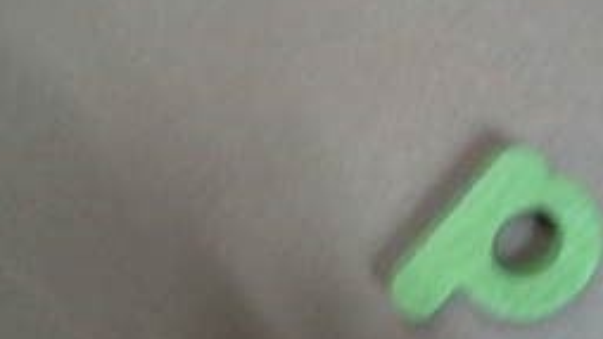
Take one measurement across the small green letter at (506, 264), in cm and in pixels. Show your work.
Real size ≈ 2.4 cm
Edge pixels: (444, 209), (556, 307)
Size in the image = sqrt((556 - 444)^2 + (307 - 209)^2) = 149 px
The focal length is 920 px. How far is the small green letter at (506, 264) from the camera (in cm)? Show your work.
Depth = focal length * real size / size in the image = 920 * 2.4 / 149 = 14.8 cm
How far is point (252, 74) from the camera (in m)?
0.145
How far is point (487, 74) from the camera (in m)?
0.146
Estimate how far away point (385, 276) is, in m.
0.151
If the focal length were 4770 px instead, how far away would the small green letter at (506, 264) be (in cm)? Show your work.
Depth = focal length * real size / size in the image = 4770 * 2.4 / 149 = 76.8 cm
